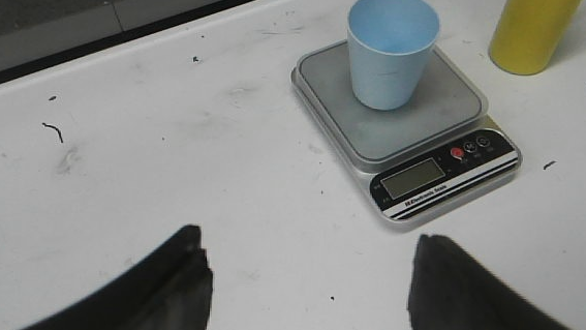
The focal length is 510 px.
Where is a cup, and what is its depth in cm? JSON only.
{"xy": [394, 26], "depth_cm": 45.1}
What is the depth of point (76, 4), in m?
0.503
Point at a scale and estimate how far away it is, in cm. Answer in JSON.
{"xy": [424, 156], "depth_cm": 45.2}
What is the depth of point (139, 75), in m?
0.536
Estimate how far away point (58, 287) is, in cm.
40.2
